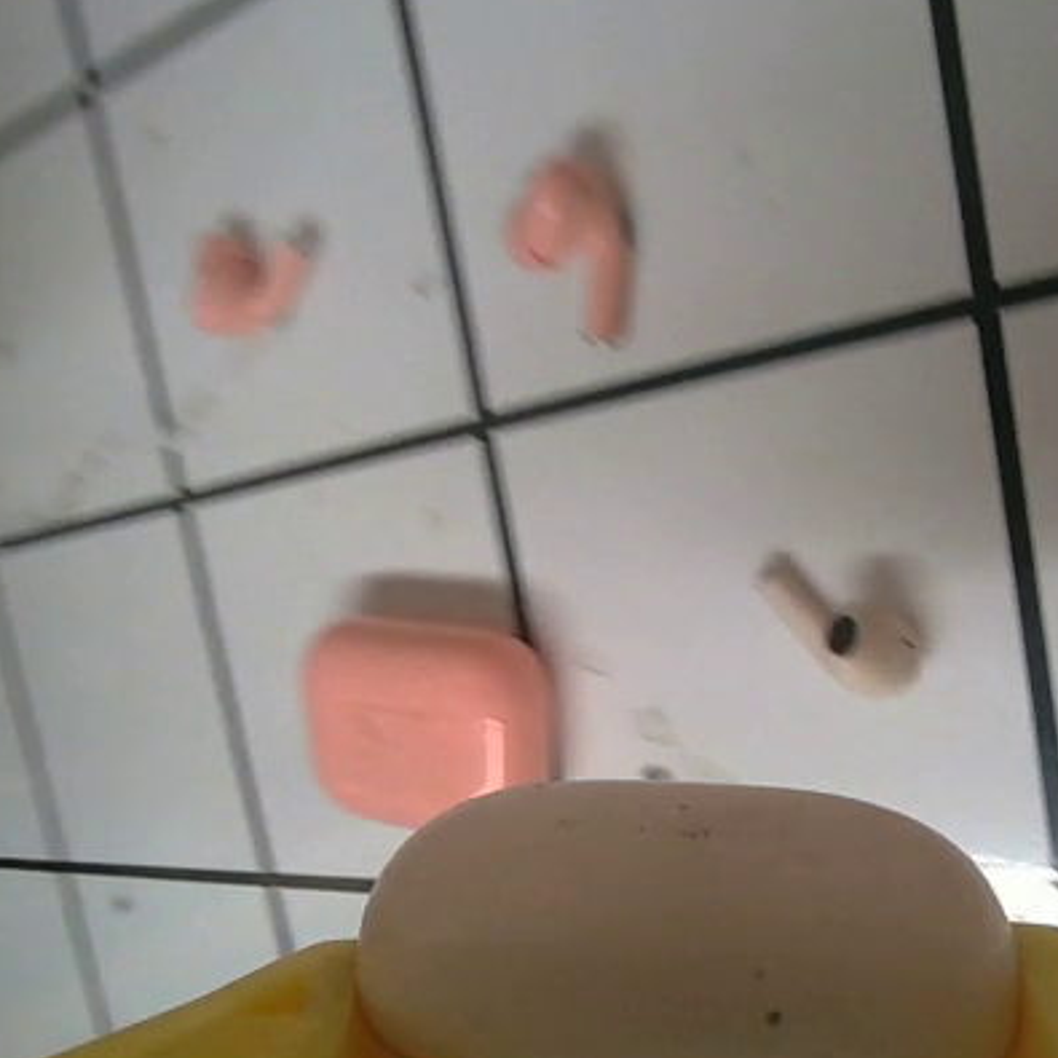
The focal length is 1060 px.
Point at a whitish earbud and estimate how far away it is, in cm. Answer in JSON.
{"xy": [866, 646], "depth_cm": 16.7}
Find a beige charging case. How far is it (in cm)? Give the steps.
Position in the image: (695, 1013)
Edge pixels: (363, 1001), (1013, 1024)
Span in pixels = √((1013 − 363)² + (1024 − 1001)²) = 650 px
True span ≈ 5.0 cm
Depth = focal length × true span / span in pixels = 1060 × 5.0 / 650 = 8.2 cm
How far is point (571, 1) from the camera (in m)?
0.184
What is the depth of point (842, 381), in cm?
17.3
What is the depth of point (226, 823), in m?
0.281
